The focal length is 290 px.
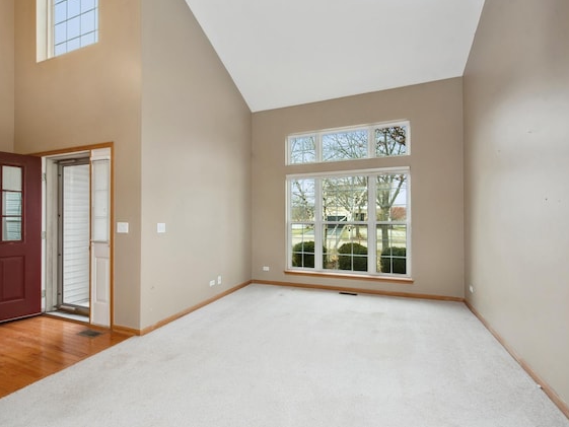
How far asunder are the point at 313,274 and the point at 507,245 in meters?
2.98

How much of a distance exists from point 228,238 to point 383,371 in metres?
3.15

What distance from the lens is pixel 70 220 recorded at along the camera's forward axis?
13.6ft

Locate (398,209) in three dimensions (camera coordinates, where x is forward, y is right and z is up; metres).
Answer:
(4.91, 1.87, 0.07)

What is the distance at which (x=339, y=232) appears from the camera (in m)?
5.27

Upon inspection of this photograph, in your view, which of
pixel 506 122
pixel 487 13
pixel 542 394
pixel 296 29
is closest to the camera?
pixel 542 394

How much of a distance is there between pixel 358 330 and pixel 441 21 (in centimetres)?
401

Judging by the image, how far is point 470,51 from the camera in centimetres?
411

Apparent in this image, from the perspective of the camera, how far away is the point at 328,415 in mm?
1912

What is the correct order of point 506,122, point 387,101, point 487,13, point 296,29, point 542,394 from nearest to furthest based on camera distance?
1. point 542,394
2. point 506,122
3. point 487,13
4. point 296,29
5. point 387,101

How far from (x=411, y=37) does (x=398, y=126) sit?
130cm

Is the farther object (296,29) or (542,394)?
(296,29)

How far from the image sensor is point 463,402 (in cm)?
209

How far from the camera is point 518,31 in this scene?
8.79 ft

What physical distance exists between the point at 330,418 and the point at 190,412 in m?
0.91

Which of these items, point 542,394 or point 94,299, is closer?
point 542,394

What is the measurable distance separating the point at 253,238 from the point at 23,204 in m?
3.48

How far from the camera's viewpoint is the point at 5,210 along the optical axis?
357 centimetres

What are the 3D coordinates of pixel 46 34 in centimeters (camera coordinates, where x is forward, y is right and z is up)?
(396, -334, 250)

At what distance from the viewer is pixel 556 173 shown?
214 centimetres

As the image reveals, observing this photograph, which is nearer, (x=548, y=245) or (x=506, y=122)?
(x=548, y=245)

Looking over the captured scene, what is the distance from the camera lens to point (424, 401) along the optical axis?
209cm

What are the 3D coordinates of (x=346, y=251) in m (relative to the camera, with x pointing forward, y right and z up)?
(5.22, 1.09, -0.66)
